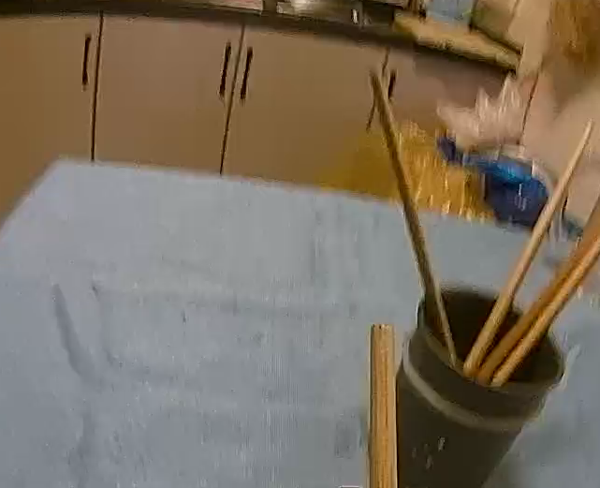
Q: Need depth of the dark utensil cup near 464,426 from the camera.
A: 0.255 m
Q: is the camera less than 0.2 m away from the blue cloth near 165,370
A: No
Q: Determine whether the point at 100,92 is positioned at a distance of less than 3 m from the camera.
A: Yes
Q: Along the viewing direction, how far away is the point at 142,432?
A: 0.307 m
Q: I'd like to know which is nearer the camera: the point at 162,25 or the point at 292,292.
A: The point at 292,292
Q: Between the point at 417,434 and the point at 505,26, which is nearer the lens?
A: The point at 417,434
Q: The dark utensil cup near 464,426 and the blue cloth near 165,370: distance?
A: 0.192 m
Q: Could you tell me how far apart the point at 162,25 and the point at 36,417 really are?
A: 1.256 m
